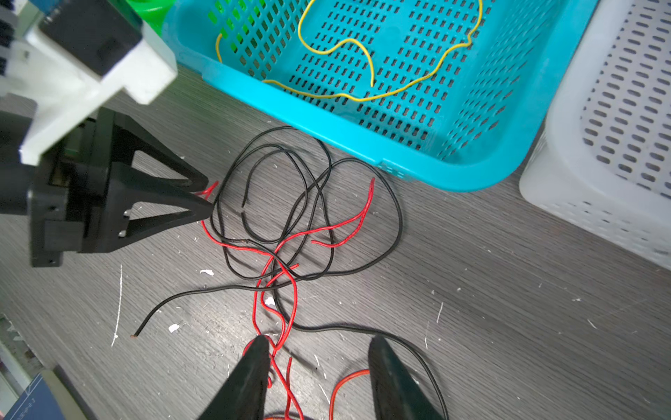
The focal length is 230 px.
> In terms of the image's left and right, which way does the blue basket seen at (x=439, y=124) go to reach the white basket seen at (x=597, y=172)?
Right.
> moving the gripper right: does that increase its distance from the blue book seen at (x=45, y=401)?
Yes.
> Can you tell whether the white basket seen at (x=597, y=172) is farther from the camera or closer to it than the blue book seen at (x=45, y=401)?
Closer.
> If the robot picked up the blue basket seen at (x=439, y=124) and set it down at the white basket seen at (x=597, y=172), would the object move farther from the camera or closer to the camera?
Closer.
